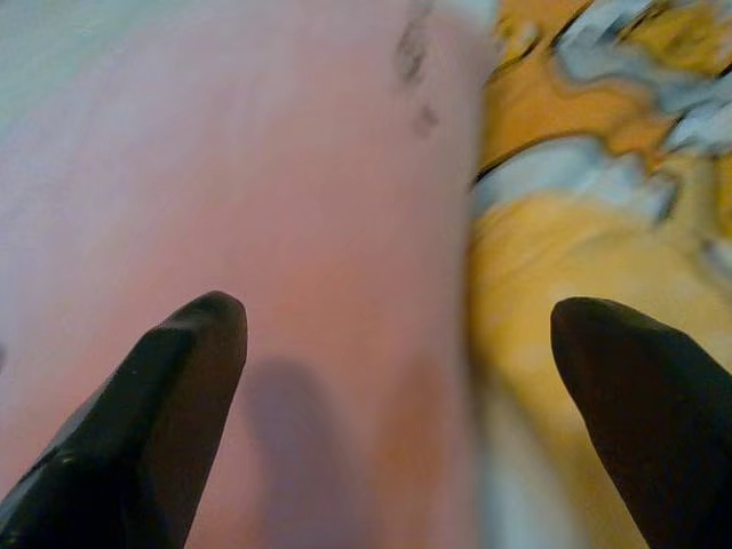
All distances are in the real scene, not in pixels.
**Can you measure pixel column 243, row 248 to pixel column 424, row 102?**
approx. 11.7 cm

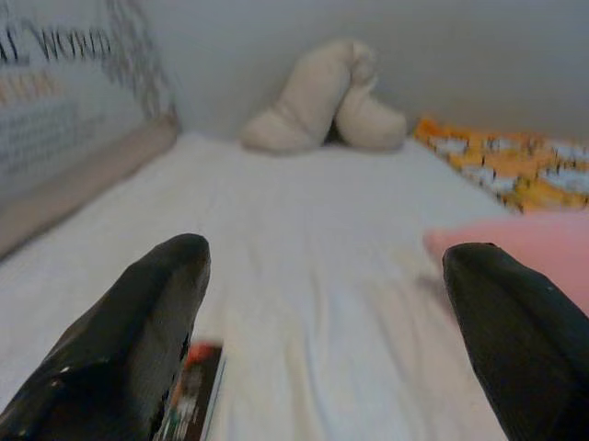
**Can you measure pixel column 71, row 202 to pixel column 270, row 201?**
approx. 36.7 cm

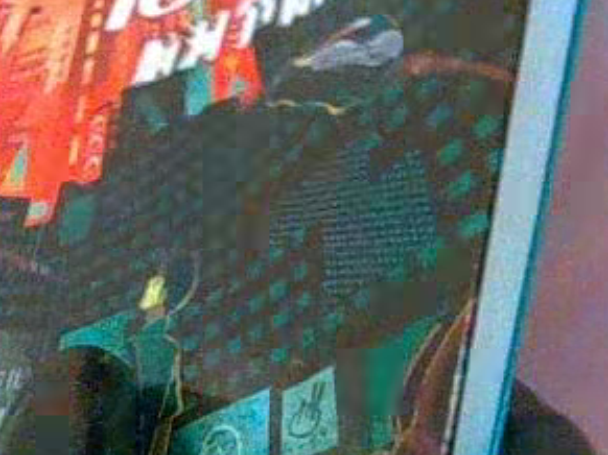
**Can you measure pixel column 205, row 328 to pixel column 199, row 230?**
approx. 1.6 cm

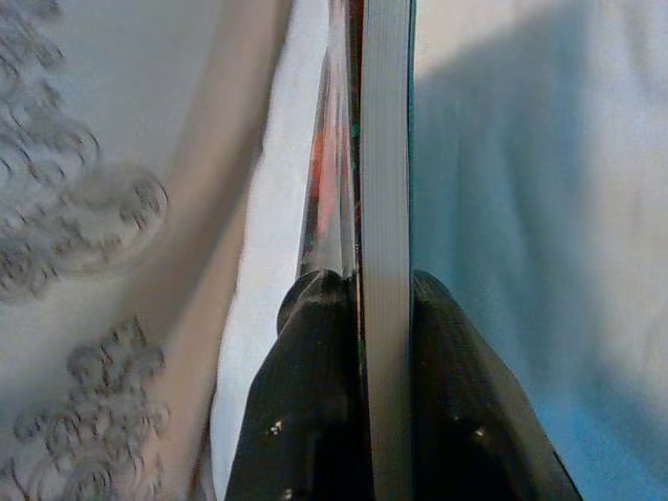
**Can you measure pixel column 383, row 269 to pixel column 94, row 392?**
approx. 33.5 cm

